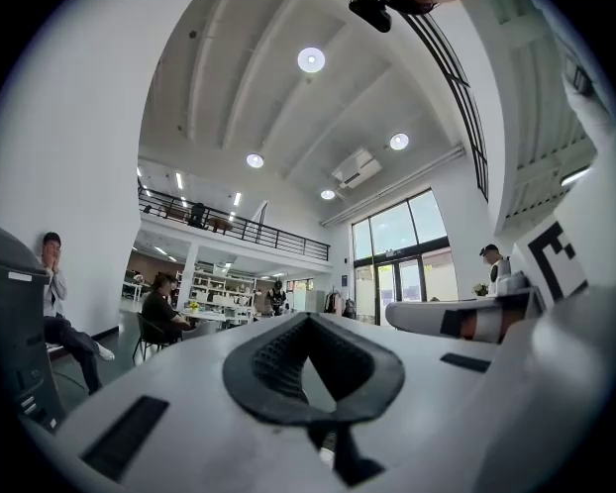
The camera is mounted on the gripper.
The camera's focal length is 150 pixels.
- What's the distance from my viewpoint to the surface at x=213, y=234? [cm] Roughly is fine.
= 362
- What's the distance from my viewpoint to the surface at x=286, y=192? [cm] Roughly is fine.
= 566
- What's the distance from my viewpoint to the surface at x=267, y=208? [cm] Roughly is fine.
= 532
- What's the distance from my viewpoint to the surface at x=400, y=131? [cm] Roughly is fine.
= 322
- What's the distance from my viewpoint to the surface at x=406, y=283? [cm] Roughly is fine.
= 379
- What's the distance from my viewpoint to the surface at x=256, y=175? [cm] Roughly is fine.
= 495
